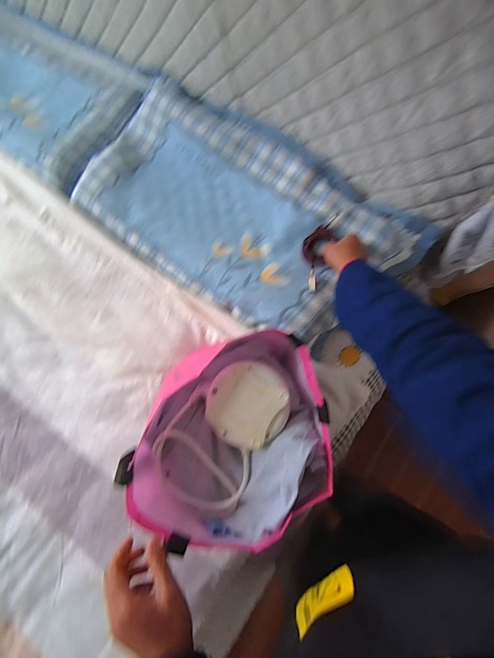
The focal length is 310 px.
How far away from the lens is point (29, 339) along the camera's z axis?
67.2 cm

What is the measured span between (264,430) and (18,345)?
1.882ft

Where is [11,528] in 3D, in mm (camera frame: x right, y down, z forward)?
(-453, 384, 604)

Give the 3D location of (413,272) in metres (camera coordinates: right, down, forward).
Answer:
(0.397, -0.135, 0.751)

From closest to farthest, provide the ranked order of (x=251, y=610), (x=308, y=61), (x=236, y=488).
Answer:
(x=236, y=488) < (x=308, y=61) < (x=251, y=610)

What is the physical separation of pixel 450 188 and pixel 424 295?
27.5 cm

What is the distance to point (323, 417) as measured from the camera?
1.415 ft

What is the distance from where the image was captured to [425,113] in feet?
1.570

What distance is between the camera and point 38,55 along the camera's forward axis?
76.0cm

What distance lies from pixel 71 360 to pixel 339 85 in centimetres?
71.8

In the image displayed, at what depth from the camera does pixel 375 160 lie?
1.869 ft

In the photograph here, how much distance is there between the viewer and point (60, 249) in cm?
70.3

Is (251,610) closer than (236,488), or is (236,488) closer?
(236,488)

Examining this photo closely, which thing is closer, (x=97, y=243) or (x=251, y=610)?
(x=97, y=243)

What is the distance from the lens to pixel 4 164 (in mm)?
718

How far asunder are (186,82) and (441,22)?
0.491 meters

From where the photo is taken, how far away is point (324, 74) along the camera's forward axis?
1.685ft

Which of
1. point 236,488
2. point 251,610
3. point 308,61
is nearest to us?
point 236,488

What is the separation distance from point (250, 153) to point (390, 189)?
0.942 ft

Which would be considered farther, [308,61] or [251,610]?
[251,610]

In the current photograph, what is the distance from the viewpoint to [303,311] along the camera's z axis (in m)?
0.567

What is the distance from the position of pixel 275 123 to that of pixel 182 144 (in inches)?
7.87

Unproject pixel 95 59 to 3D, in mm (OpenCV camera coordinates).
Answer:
(-360, -639, 745)
